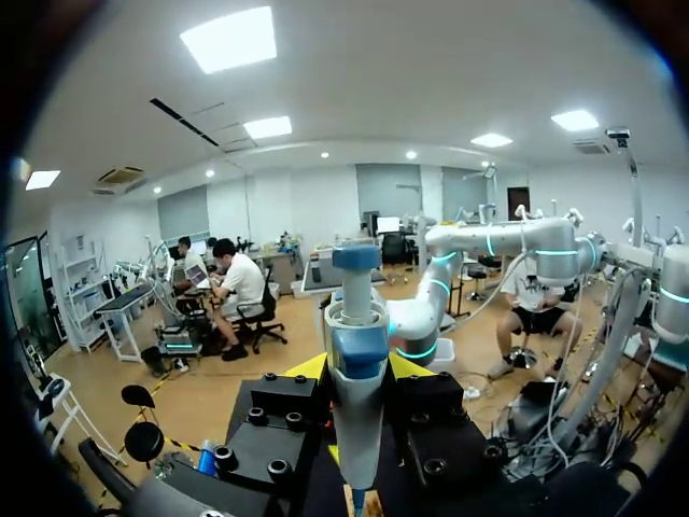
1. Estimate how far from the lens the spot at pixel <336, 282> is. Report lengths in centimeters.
194.3 centimeters
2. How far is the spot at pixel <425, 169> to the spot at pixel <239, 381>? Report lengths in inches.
229.8 inches
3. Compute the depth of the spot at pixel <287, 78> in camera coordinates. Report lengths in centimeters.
143.3 centimeters
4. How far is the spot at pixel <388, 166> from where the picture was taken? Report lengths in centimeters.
512.5 centimeters
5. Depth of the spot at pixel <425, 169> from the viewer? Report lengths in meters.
5.304 meters
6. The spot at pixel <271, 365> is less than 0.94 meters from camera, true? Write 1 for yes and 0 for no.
0
